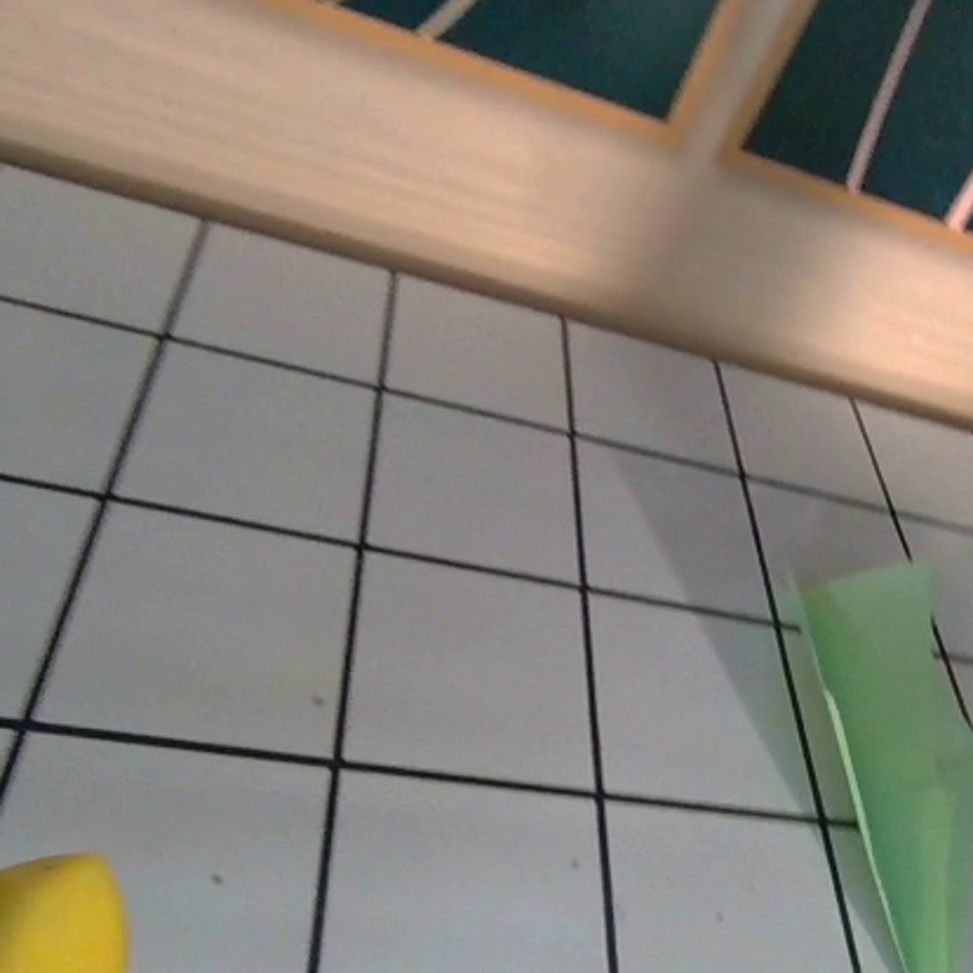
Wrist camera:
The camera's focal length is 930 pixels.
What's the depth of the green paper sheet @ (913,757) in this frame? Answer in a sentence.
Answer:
The estimated depth of the green paper sheet from the camera is 0.409 meters.
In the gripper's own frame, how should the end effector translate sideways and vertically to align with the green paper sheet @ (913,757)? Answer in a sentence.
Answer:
The alignment correction needed for the green paper sheet @ (913,757) in the gripper's own frame is 0.150 meters right and 0.186 meters down.
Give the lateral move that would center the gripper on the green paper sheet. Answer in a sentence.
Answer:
With respect to the gripper tips, the lateral displacement of the green paper sheet is 0.150 meters right.
